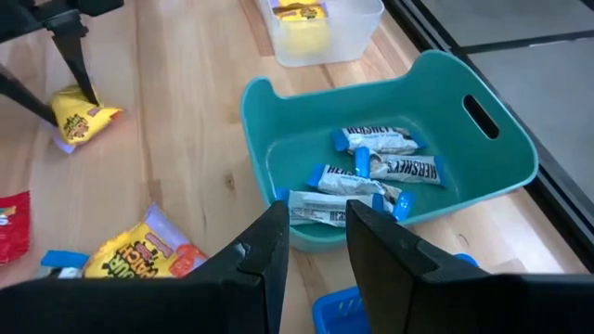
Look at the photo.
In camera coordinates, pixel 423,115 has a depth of 31.4 cm.
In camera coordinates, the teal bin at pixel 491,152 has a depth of 25.0 cm.
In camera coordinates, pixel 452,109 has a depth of 28.3 cm.
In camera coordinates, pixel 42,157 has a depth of 28.1 cm.
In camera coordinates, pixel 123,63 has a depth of 35.3 cm.
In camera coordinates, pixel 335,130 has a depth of 30.9 cm.
